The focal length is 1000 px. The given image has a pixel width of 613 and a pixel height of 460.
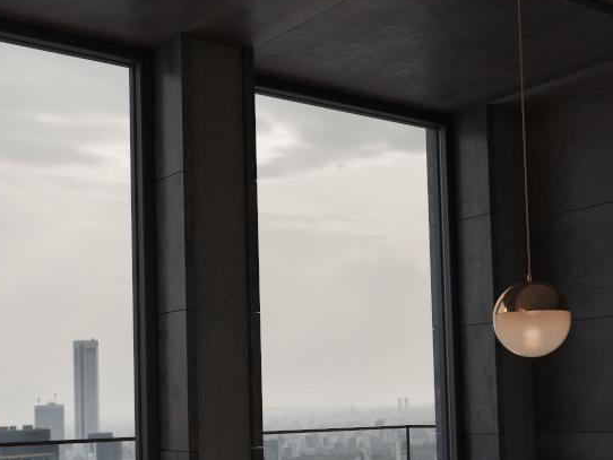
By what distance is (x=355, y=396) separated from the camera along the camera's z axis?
509 cm

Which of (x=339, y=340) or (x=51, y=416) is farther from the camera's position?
(x=339, y=340)

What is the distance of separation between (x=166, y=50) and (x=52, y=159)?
2.33 ft

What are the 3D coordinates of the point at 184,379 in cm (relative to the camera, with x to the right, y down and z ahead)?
(-52, 63, 419)

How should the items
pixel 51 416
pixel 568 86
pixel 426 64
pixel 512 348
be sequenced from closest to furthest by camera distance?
pixel 512 348 → pixel 51 416 → pixel 426 64 → pixel 568 86

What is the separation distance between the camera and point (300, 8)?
4.23 meters

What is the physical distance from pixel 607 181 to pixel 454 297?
3.36 feet

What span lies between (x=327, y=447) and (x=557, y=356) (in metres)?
1.41

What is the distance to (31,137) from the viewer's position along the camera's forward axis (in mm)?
4261

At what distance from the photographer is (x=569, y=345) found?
5.36 meters

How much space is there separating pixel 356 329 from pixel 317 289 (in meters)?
0.32

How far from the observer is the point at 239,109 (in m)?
4.60

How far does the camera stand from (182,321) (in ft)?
13.9

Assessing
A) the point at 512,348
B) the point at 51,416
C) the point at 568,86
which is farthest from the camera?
the point at 568,86

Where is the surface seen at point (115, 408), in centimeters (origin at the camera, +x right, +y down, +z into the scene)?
(-83, 77, 428)

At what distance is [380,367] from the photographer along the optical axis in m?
5.22

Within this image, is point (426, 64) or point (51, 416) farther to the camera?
point (426, 64)

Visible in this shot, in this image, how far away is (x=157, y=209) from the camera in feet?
14.7

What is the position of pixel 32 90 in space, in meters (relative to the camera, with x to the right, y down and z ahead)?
(-1.15, -0.58, 4.30)

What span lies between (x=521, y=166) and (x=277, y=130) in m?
1.53

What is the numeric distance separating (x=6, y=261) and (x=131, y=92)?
39.1 inches

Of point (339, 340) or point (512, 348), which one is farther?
point (339, 340)

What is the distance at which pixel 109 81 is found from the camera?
4528 millimetres
